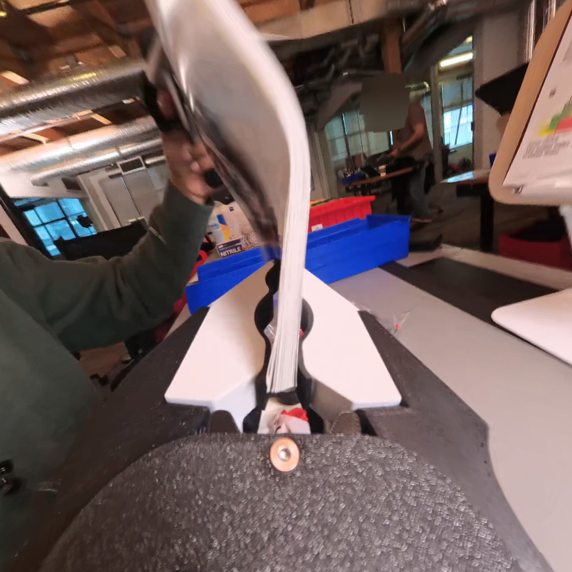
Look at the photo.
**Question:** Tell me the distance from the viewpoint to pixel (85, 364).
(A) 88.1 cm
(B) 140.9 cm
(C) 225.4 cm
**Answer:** (C) 225.4 cm

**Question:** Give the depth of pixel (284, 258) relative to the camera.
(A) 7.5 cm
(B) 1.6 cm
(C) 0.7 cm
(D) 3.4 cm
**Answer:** (A) 7.5 cm

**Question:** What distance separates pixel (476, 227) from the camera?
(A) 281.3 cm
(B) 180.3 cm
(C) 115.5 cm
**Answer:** (A) 281.3 cm

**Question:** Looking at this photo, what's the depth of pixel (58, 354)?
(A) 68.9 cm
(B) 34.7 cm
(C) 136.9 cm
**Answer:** (B) 34.7 cm

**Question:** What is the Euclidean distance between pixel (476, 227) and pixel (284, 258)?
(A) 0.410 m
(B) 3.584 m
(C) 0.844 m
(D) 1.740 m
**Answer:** (B) 3.584 m

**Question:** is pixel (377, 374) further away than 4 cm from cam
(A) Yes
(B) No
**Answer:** (A) Yes

